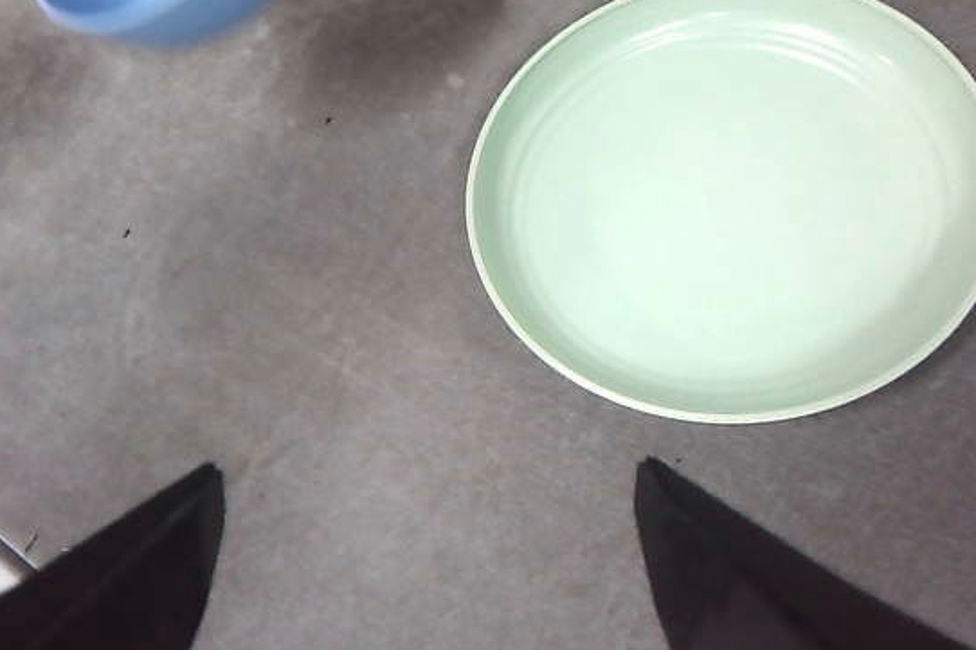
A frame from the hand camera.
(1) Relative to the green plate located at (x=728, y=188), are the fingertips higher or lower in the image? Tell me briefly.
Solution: The fingertips are lower in the image.
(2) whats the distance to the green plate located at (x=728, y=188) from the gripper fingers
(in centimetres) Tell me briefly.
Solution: 25.7 cm.
